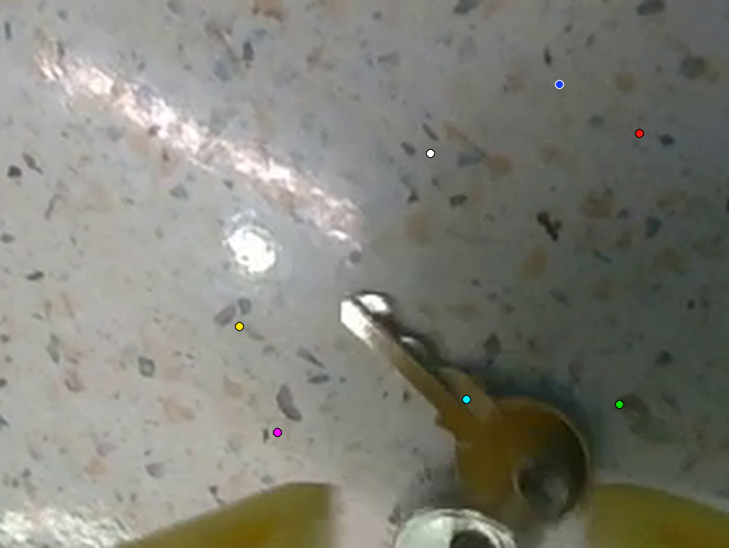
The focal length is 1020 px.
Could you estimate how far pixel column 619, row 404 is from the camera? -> approx. 100 mm
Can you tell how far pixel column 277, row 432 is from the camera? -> approx. 115 mm
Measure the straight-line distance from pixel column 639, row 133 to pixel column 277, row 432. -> approx. 52 mm
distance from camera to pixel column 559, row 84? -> approx. 90 mm
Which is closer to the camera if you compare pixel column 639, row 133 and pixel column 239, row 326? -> pixel column 639, row 133
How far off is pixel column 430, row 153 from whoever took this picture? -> approx. 97 mm
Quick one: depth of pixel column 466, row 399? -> approx. 105 mm
